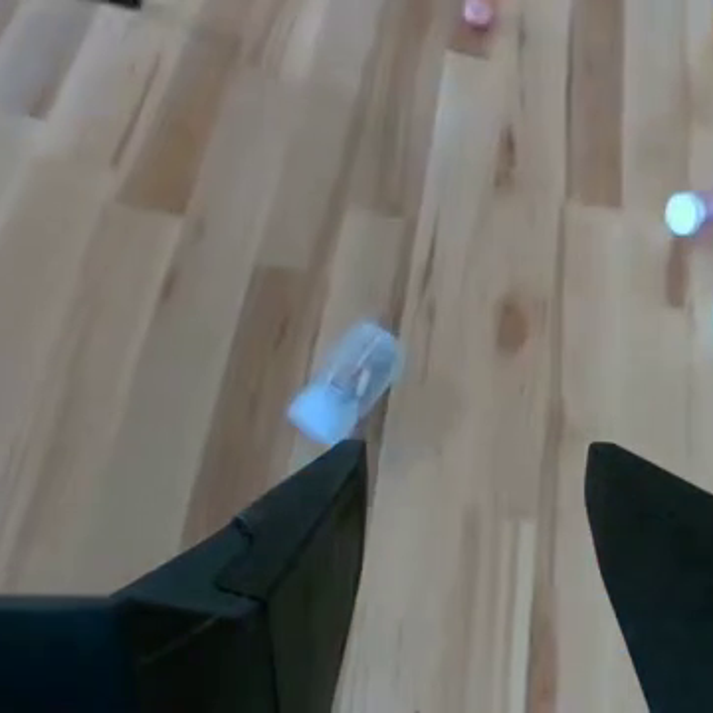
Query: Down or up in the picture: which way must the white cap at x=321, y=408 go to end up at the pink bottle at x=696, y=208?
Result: up
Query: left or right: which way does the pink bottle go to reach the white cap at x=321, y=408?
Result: left
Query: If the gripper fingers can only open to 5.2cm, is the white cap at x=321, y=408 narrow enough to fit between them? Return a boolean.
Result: true
